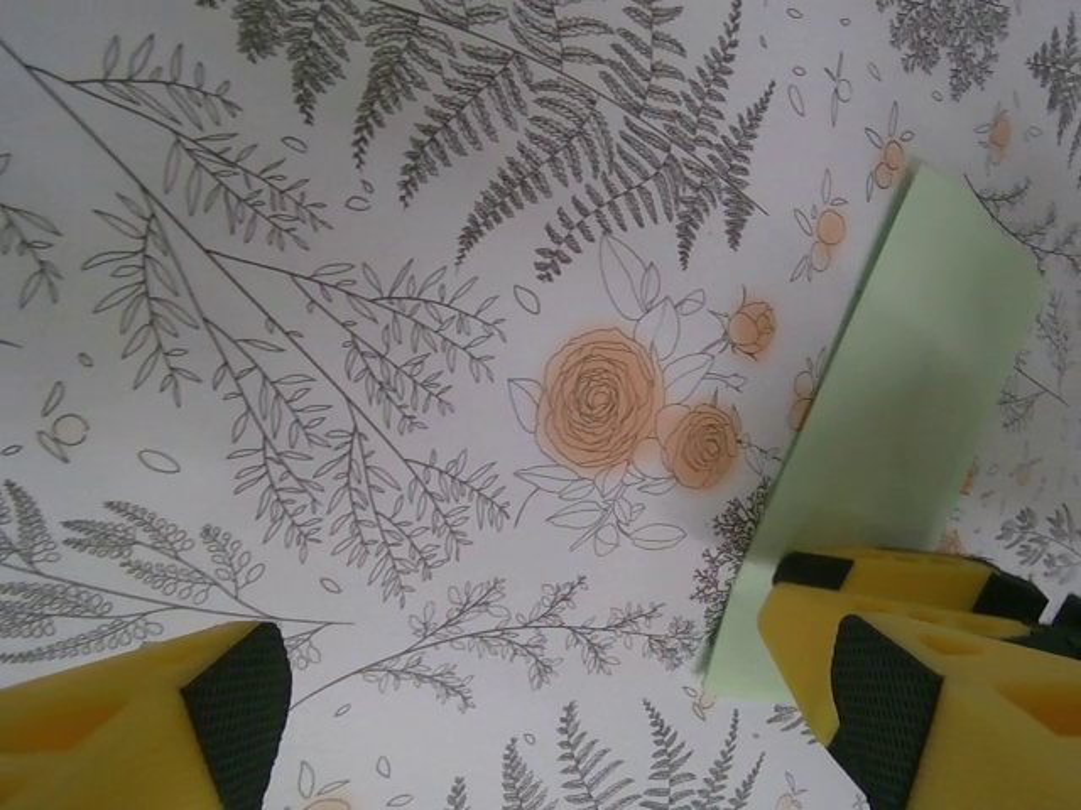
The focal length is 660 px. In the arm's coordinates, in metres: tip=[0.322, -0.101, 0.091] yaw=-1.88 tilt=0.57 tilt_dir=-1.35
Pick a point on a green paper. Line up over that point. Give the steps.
Green paper: pixel (912, 405)
Spot straight below the gripper: (401, 500)
Gap right in the image ≈ 0.197 m
Gap up in the image ≈ 0.004 m
Image right, in the arm's axes = (cos(yaw), sin(yaw)) = (cos(-1.88), sin(-1.88)) = (-0.304, -0.953)
Image up, in the arm's axes = (-sin(yaw), cos(yaw)) = (0.953, -0.304)
Move = gap right * image right + gap up * image up = 0.197 * (-0.304, -0.953) + 0.004 * (0.953, -0.304) = (-0.056, -0.189) m
Goal = tip + move = (0.322, -0.101) + (-0.056, -0.189) = (0.266, -0.290) m
Length of the move = sqrt((-0.056)^2 + (-0.189)^2) = 0.197 m
Lined up already (within 0.02 m)? 0.197 >= 0.02, so no
